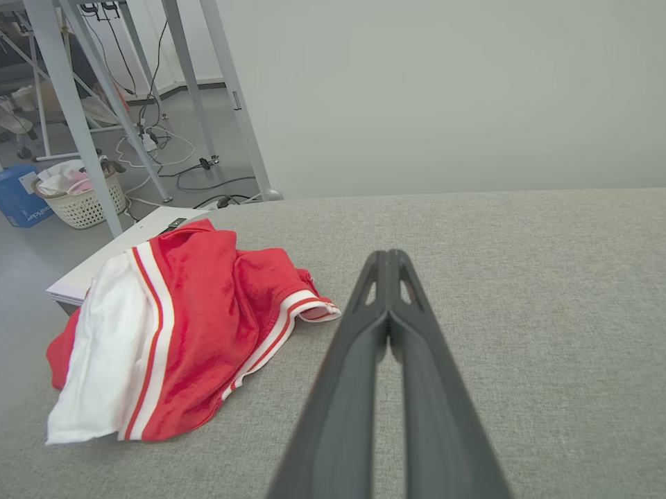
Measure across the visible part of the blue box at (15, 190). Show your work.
True span ≈ 22.1 cm
Edge pixels: (5, 170), (33, 225)
Span in the image = sqrt((33 - 5)^2 + (225 - 170)^2) = 62 px
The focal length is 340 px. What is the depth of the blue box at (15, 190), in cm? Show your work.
Distance = focal length * true span / span in the image = 340 * 22.1 / 62 = 121.2 cm
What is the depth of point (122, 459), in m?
0.219
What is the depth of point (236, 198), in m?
1.298
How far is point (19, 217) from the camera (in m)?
1.229
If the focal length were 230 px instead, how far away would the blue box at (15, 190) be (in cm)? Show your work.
Distance = focal length * true span / span in the image = 230 * 22.1 / 62 = 82.0 cm
